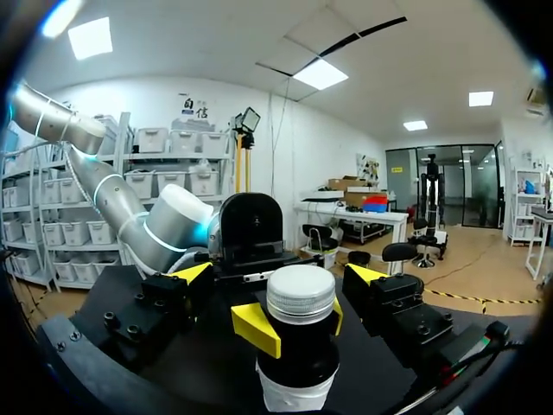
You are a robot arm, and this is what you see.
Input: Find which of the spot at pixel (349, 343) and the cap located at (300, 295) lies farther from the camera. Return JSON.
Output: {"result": "spot at pixel (349, 343)"}
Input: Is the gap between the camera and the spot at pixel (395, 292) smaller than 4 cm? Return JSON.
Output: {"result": false}
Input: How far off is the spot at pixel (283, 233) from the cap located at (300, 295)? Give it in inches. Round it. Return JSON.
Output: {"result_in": 106}
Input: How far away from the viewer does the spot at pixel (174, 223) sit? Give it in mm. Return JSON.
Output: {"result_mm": 256}
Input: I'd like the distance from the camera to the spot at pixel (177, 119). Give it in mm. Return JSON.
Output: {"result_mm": 1805}
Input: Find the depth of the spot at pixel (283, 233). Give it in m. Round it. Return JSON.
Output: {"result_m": 2.74}
